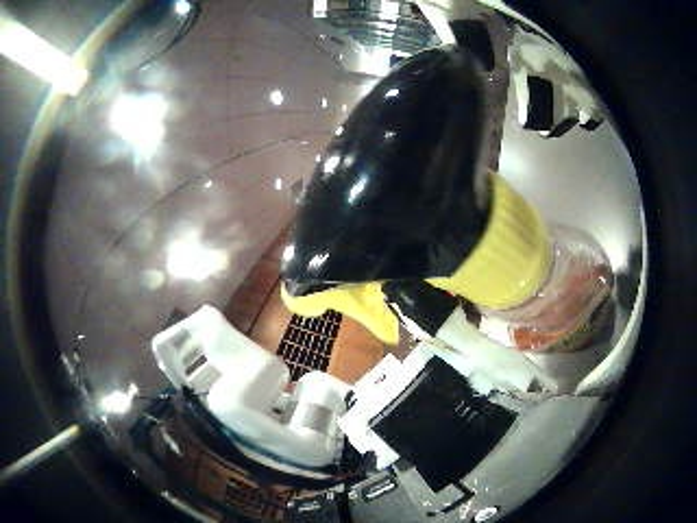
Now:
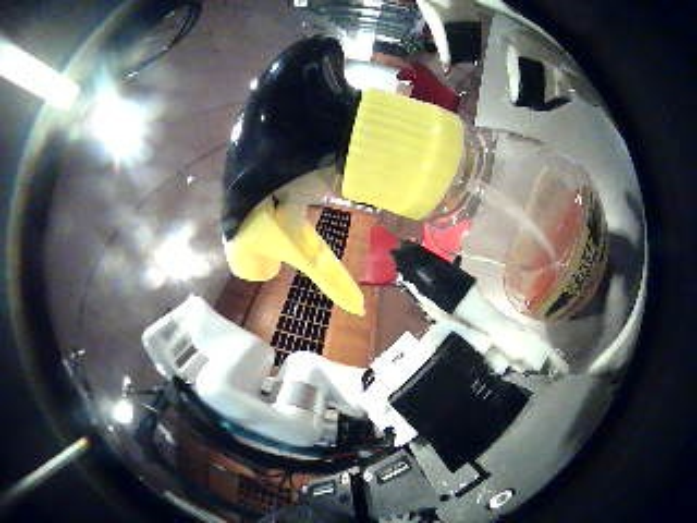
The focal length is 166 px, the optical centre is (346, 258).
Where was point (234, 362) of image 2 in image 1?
[249, 380]
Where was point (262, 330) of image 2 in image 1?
[269, 339]
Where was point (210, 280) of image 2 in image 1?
[220, 286]
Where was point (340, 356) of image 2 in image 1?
[344, 372]
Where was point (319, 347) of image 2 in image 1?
[324, 361]
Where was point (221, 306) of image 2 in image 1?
[230, 313]
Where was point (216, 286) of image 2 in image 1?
[226, 293]
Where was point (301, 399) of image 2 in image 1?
[315, 421]
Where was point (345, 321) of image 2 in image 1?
[353, 336]
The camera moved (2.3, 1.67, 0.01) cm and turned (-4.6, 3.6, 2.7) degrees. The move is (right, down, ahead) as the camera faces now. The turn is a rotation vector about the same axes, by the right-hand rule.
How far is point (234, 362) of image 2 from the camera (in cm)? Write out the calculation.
Match in image 1: (249, 380)
Lens distortion: too large to triangulate
Depth: about 19.9 cm
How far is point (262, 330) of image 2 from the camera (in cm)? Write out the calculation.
Match in image 1: (269, 339)
Lens distortion: too large to triangulate
Depth: about 247.0 cm
